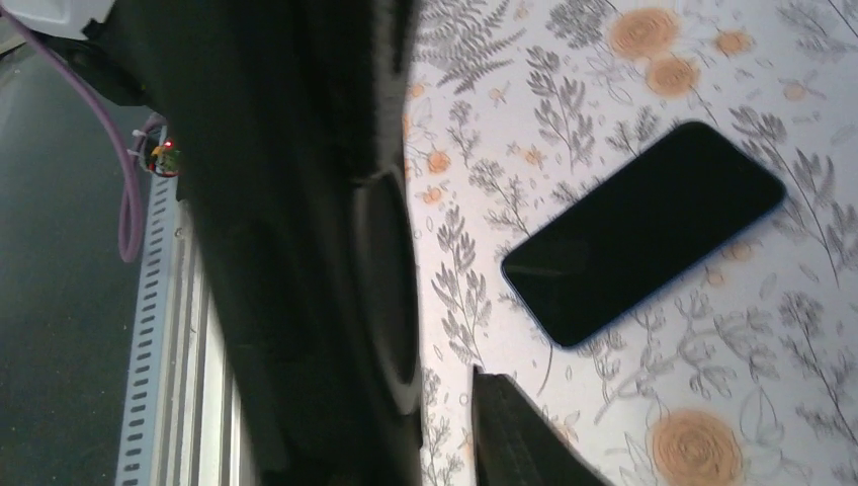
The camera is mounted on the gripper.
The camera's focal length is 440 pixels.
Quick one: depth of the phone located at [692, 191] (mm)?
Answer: about 243 millimeters
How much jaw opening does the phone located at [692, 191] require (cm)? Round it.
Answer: about 7 centimeters
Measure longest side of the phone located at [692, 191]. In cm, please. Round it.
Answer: about 15 centimeters
